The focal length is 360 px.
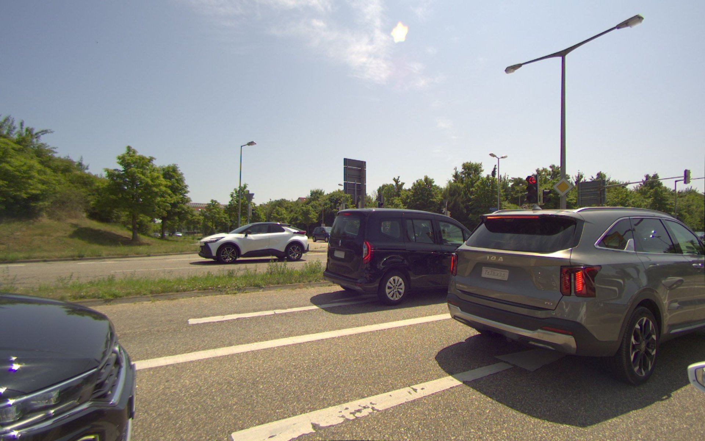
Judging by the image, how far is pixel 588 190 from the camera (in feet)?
125

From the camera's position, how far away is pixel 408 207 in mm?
60723

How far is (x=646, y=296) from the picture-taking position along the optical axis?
359 cm

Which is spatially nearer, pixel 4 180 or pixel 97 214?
pixel 4 180

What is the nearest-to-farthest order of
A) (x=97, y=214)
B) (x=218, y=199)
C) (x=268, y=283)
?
1. (x=268, y=283)
2. (x=97, y=214)
3. (x=218, y=199)

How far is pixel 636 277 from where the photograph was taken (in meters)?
3.63

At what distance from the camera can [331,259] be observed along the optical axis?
7.20m

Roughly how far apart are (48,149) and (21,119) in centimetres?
390

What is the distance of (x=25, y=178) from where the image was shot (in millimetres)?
21071

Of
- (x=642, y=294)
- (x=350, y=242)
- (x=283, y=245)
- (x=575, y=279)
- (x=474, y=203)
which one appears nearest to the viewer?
(x=575, y=279)

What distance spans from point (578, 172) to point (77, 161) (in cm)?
7557

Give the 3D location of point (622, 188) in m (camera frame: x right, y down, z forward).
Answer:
(41.42, -5.09, 55.92)

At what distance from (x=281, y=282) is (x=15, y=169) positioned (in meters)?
26.3

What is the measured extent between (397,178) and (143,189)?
49922 mm

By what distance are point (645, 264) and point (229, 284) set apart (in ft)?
23.3

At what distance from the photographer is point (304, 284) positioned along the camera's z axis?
858cm

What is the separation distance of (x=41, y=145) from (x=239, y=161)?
1667 cm

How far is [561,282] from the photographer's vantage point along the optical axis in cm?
336

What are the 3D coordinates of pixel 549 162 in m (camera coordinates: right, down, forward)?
(35.01, -10.46, 65.30)

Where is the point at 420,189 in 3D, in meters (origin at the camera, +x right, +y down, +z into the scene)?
(11.07, -5.48, 61.01)

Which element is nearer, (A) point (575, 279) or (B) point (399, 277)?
(A) point (575, 279)

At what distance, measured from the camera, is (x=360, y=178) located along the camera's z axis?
29.3 meters
